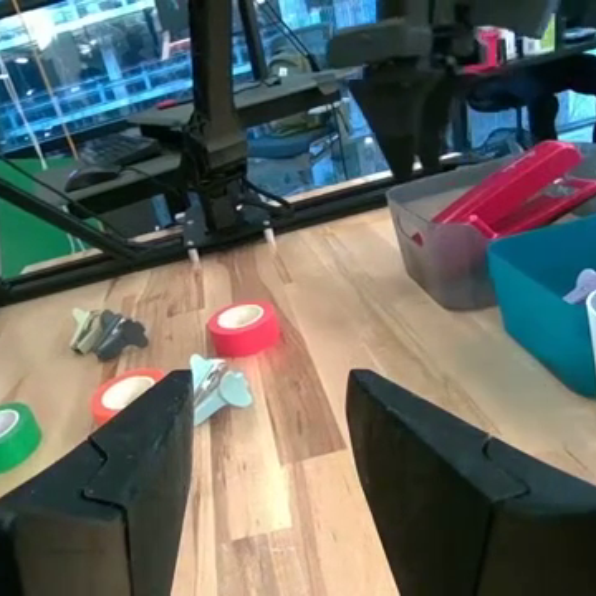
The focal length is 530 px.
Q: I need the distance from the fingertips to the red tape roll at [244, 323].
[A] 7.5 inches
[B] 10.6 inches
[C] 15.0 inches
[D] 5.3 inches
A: [C] 15.0 inches
